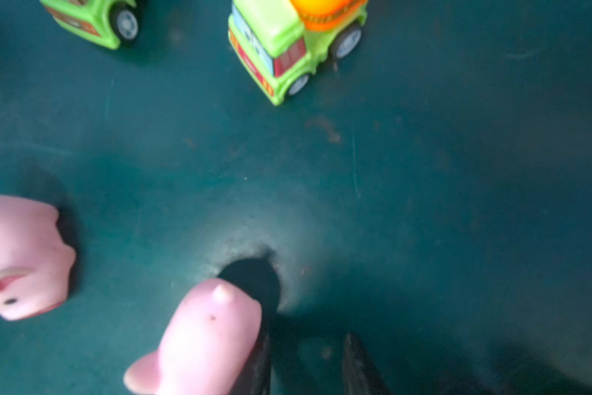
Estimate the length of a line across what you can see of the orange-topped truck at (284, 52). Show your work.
Actual size ~ 4.2 cm
Opposite edges: (236, 52), (350, 52)
Size in the image = 350 - 236 = 114 px
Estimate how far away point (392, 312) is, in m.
0.096
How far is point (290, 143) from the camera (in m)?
0.100
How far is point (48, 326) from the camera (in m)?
0.114
